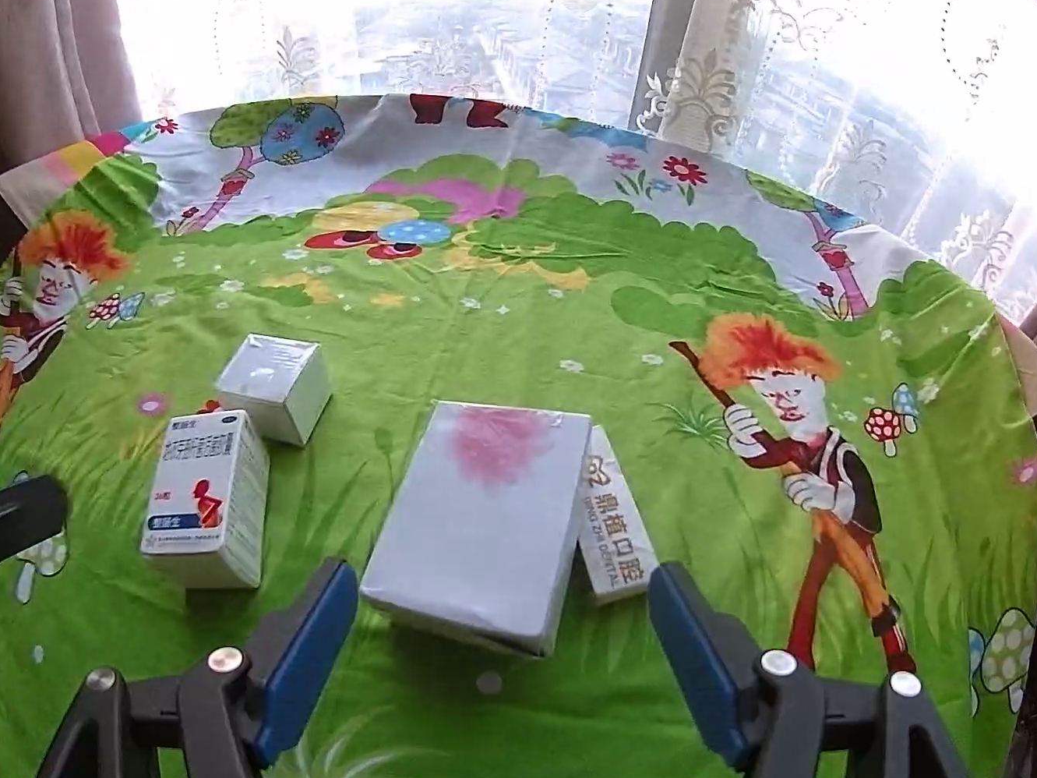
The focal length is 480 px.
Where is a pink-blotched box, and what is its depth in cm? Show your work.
Pixel: (478, 513)
Endpoints: (393, 499), (575, 540)
Apparent span = √((575 − 393)² + (540 − 499)²) = 187 px
Actual span ≈ 6.7 cm
Distance = focal length × actual span ÷ apparent span = 480 × 6.7 ÷ 187 = 17.2 cm
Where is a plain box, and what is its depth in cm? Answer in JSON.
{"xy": [276, 384], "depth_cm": 20.0}
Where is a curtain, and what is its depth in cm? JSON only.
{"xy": [693, 68], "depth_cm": 33.4}
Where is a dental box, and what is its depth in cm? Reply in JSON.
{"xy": [611, 525], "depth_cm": 19.4}
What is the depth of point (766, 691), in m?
0.066
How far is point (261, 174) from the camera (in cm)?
39.4
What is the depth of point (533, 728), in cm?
15.7
